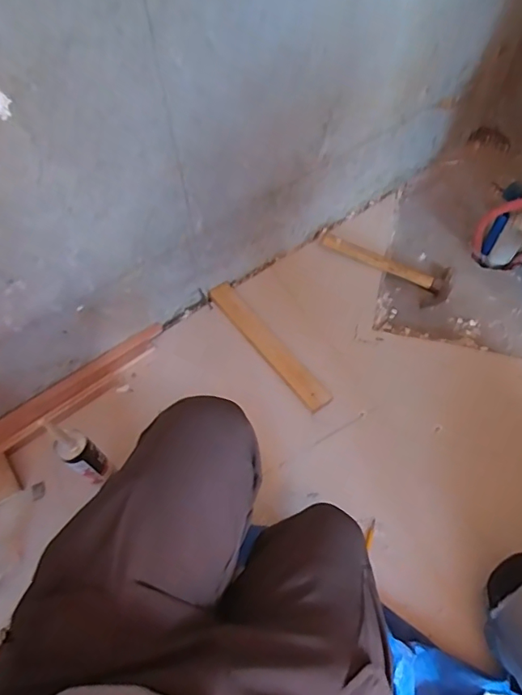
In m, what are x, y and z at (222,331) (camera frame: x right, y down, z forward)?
(-0.079, -0.033, 1.022)

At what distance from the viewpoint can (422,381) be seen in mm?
972

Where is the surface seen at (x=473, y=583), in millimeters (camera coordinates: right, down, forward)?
(346, 383, 787)

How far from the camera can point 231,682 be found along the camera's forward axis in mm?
425

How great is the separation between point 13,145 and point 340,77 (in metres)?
0.579

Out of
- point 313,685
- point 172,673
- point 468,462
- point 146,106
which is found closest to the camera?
point 172,673

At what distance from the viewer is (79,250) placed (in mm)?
800

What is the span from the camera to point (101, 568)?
0.436 meters

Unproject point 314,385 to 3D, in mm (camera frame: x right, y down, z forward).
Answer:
(105, 76, 957)

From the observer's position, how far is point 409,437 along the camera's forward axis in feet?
2.997

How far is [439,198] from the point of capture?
126.0 cm

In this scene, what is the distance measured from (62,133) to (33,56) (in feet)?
0.331

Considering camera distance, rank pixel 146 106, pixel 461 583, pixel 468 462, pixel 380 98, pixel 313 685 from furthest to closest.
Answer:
pixel 380 98 > pixel 468 462 > pixel 461 583 > pixel 146 106 > pixel 313 685

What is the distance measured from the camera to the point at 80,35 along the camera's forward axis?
583mm

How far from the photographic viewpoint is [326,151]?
1.008m

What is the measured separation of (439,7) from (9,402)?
1087 millimetres

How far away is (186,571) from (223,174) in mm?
668

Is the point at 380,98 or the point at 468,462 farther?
the point at 380,98

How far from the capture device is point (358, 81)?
36.32 inches

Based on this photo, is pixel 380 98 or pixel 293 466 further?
pixel 380 98

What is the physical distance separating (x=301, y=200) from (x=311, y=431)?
497 mm

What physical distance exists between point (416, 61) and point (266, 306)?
1.896ft

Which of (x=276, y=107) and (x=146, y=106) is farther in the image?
(x=276, y=107)
